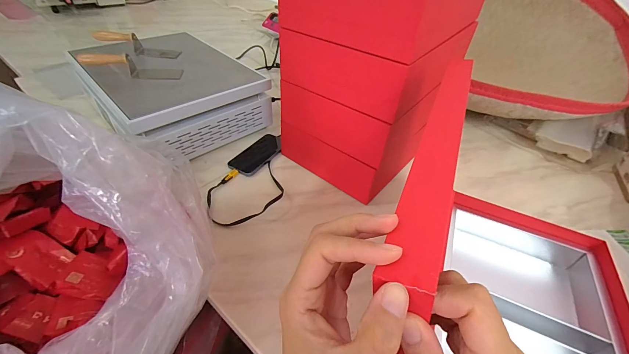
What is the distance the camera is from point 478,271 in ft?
1.839

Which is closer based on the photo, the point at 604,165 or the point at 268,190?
the point at 268,190

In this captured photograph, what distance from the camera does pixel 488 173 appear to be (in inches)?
26.53

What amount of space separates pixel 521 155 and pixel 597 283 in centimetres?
39.6

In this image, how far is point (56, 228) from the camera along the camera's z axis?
45.4 centimetres

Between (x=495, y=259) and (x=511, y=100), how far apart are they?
381 mm

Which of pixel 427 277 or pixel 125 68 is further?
pixel 125 68

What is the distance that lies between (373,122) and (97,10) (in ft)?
5.545

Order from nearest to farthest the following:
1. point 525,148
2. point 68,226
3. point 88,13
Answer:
point 68,226, point 525,148, point 88,13

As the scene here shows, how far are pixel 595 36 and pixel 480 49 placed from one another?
0.327 meters

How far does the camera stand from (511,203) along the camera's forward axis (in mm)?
604

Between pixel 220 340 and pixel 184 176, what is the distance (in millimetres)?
288

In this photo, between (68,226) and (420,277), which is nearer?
(420,277)

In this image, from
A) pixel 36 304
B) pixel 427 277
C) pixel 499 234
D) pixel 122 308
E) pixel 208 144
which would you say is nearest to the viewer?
pixel 427 277

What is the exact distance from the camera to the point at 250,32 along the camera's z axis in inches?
50.84

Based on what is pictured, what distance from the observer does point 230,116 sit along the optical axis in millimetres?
651

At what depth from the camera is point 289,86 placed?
21.55 inches

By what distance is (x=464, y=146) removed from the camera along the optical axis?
2.461 ft

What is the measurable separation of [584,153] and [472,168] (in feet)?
0.907

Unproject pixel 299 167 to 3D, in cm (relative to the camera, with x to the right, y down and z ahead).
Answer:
(-3.4, -2.1, 64.8)

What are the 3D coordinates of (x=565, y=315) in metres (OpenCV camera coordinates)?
(0.377, 0.209, 0.430)

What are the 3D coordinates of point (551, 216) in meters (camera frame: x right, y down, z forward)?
(0.481, 0.081, 0.581)

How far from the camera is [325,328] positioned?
0.158 meters
